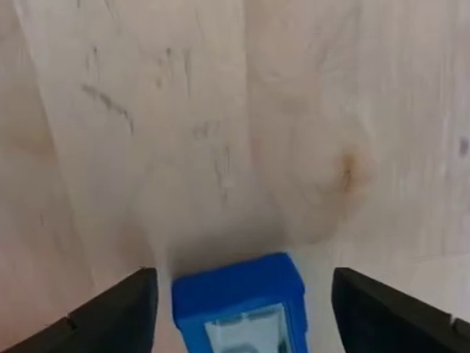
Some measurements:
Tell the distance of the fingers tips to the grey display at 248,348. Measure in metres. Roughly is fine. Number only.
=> 0.02
